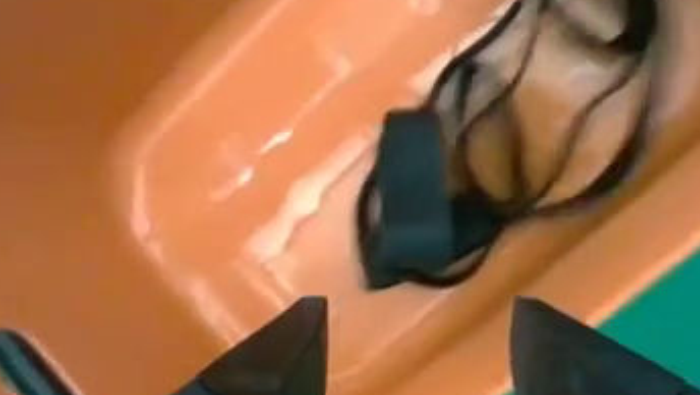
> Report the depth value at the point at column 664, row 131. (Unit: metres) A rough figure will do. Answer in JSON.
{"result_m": 0.24}
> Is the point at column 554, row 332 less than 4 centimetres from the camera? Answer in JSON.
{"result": false}
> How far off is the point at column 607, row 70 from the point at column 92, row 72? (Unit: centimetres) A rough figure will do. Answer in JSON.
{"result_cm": 19}
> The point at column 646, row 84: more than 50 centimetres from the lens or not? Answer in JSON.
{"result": false}
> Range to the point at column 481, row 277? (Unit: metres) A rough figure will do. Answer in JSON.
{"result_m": 0.26}
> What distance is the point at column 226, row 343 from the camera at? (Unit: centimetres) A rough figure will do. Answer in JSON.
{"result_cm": 27}
